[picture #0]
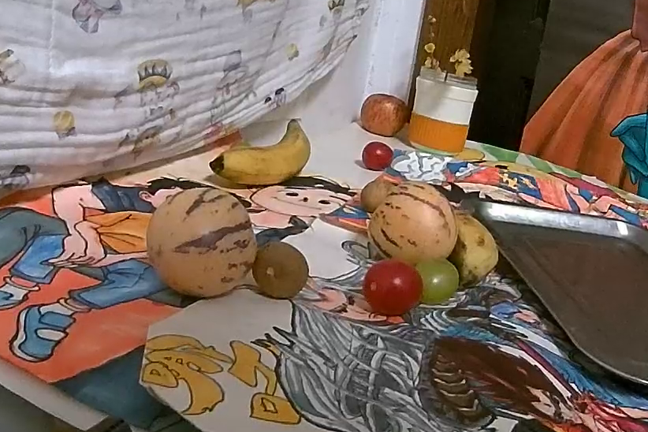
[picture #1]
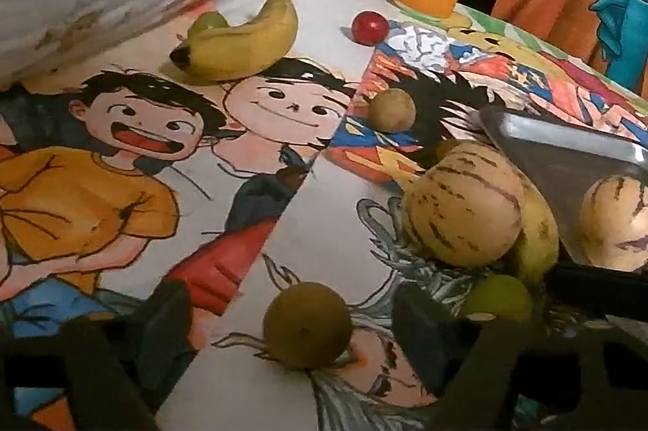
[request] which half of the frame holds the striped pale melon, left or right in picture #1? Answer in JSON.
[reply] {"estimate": "right"}
